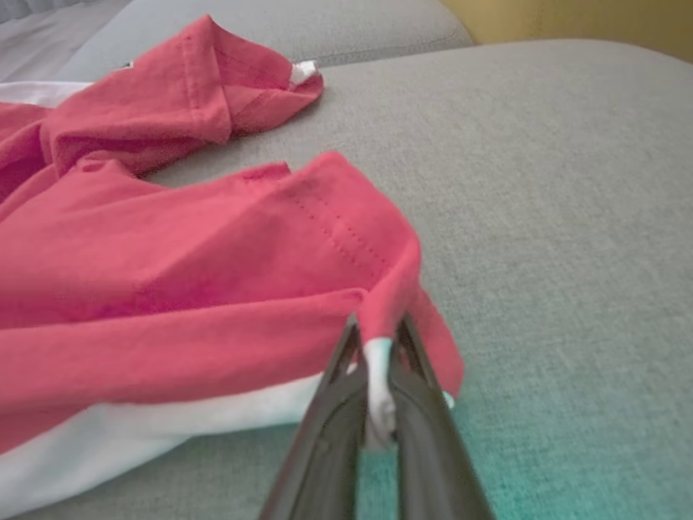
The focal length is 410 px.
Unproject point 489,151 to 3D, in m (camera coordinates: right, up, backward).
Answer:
(0.076, 0.058, -0.219)

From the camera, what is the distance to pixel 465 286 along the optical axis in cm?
15.2

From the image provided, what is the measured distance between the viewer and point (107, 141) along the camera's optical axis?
0.20 m

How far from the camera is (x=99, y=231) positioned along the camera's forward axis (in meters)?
0.15

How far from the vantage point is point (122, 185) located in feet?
0.56

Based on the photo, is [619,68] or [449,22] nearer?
[619,68]

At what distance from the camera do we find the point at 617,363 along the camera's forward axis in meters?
0.12

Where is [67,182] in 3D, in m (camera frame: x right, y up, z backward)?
(-0.111, 0.031, -0.172)

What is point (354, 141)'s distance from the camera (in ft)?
0.78

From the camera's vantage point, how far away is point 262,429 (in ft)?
0.40

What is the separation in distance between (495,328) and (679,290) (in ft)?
0.23

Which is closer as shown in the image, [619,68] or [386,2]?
[619,68]

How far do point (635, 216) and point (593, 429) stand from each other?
104 millimetres

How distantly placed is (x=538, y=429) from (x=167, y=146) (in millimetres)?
203

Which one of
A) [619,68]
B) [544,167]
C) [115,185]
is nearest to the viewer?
[115,185]

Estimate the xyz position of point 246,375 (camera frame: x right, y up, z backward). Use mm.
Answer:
(-26, -30, -108)

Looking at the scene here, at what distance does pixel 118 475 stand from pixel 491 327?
122 mm

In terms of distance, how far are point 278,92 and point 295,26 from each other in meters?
0.32

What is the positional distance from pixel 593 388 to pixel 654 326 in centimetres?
3.5

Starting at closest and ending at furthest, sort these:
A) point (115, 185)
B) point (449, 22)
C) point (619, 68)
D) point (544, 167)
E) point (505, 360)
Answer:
1. point (505, 360)
2. point (115, 185)
3. point (544, 167)
4. point (619, 68)
5. point (449, 22)

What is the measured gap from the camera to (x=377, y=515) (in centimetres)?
10.0

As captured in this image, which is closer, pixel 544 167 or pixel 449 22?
pixel 544 167

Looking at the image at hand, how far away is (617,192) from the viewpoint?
0.599 feet
